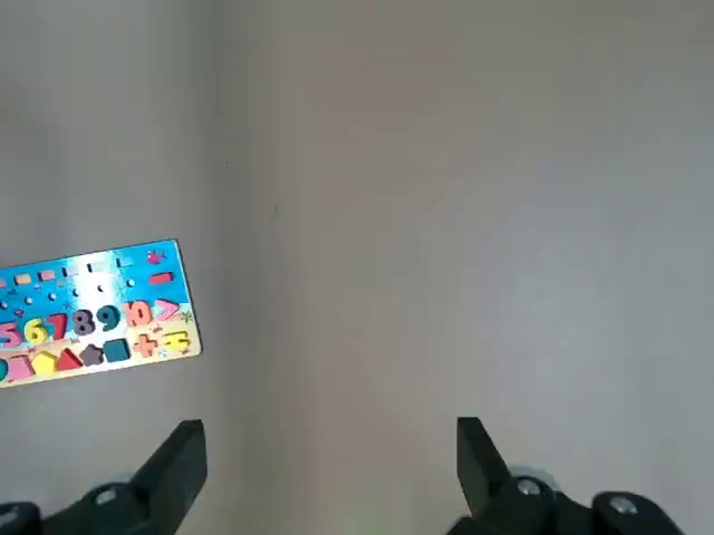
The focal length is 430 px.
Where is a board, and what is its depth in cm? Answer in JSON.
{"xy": [113, 309], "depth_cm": 63.9}
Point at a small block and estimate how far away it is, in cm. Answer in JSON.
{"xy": [115, 348], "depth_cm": 64.7}
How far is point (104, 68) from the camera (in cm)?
59.9
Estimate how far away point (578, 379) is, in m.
0.664
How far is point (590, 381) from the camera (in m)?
0.664
